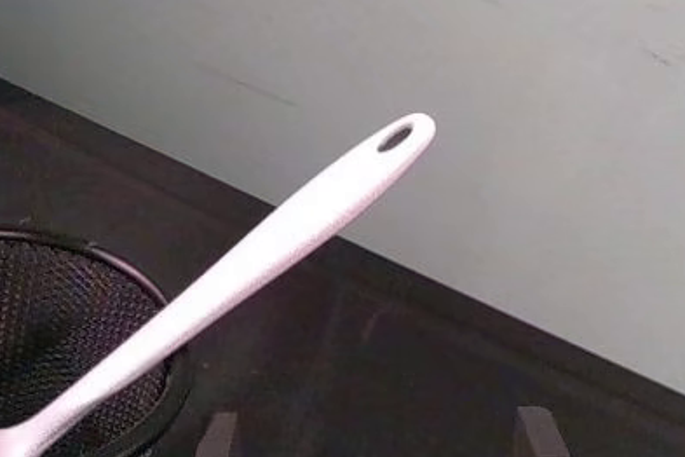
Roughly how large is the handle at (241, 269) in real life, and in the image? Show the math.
Physical span ~ 13.2 cm
Edge pixels: (30, 434), (433, 121)
Apparent span = sqrt((433 - 30)**2 + (434 - 121)**2) = 510 px
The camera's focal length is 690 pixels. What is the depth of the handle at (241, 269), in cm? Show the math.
Depth = focal length * physical span / apparent span = 690 * 13.2 / 510 = 17.9 cm
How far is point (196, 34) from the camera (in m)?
0.77
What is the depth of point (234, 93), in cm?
78.0
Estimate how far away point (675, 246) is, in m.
0.69
